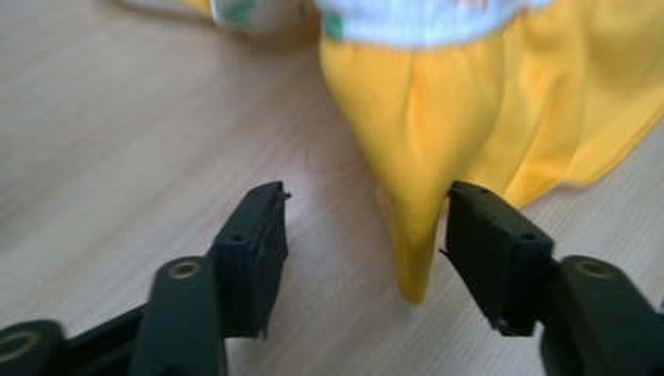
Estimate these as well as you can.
the yellow hem seen at column 415, row 259 observed depth: 87 mm
spatial distance pixel column 368, row 245 to the yellow hem seen at column 415, row 259: 35 mm
3D dist pixel column 306, row 287 to pixel column 28, row 116: 122 mm
lens-to-pixel column 552, row 343 distance: 64 mm
pixel column 306, row 287 depth value: 114 mm
